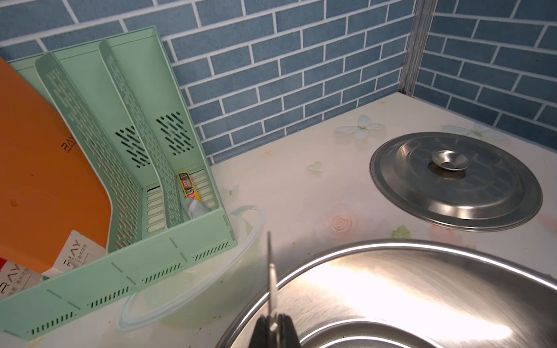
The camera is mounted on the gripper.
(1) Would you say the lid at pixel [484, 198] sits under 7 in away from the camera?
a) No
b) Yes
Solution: a
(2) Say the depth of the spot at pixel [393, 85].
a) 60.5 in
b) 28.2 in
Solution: b
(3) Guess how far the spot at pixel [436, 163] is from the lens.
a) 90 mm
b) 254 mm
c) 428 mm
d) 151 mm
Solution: c
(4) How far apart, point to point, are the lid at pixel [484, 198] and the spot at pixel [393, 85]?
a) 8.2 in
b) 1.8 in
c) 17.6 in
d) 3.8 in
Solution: c
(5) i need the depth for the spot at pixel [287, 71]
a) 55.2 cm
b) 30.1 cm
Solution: a
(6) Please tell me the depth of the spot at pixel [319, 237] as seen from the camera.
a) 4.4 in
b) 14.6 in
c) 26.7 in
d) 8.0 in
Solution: b
